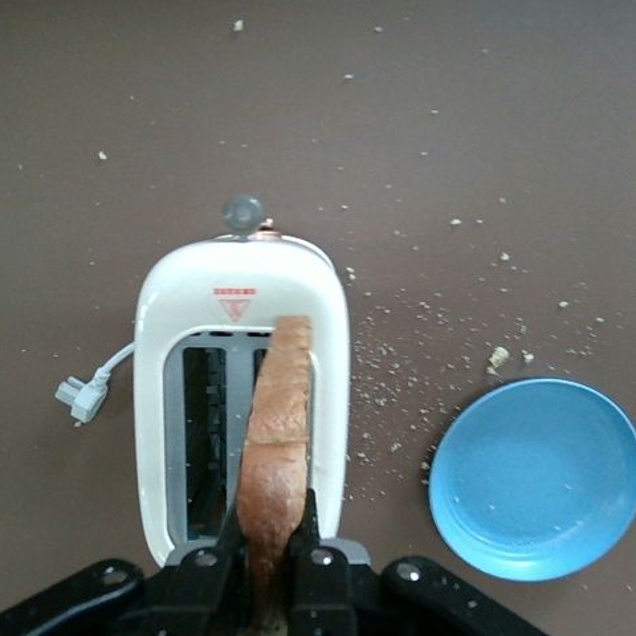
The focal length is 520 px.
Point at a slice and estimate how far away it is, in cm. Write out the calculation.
Pixel: (277, 452)
Endpoints: (242, 465), (307, 475)
Apparent size = sqrt((307 - 242)^2 + (475 - 465)^2) = 66 px
True size: about 1.8 cm
Distance from the camera = focal length * true size / apparent size = 520 * 1.8 / 66 = 14.2 cm
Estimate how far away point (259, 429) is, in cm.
15.6
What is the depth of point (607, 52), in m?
0.423
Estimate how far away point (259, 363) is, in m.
0.308
